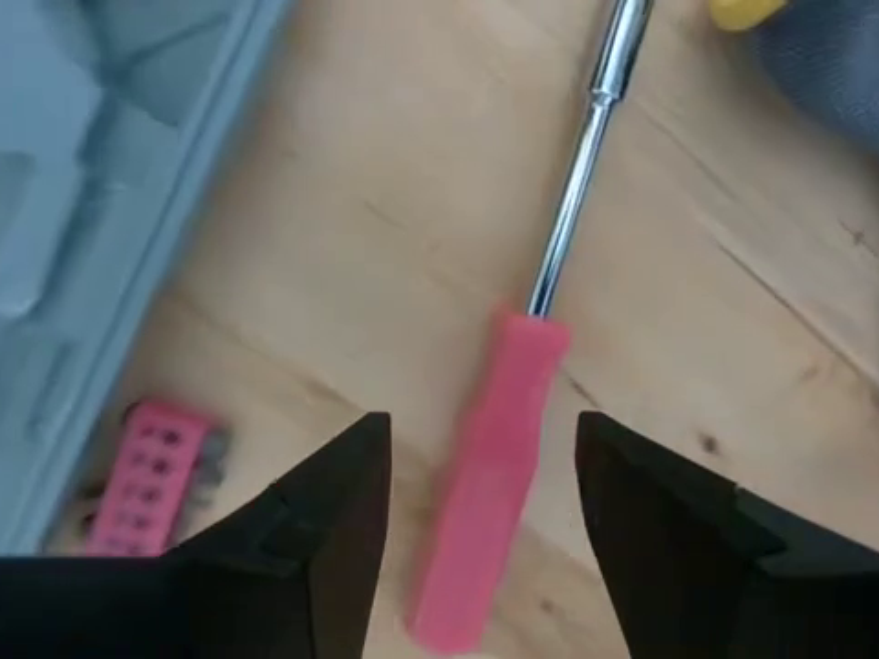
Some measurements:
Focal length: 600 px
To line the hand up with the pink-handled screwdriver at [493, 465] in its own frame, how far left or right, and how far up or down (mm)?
6 right, then 27 down
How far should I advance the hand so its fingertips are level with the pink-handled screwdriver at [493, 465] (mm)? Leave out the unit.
30
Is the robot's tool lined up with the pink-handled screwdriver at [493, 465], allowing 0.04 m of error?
Yes.
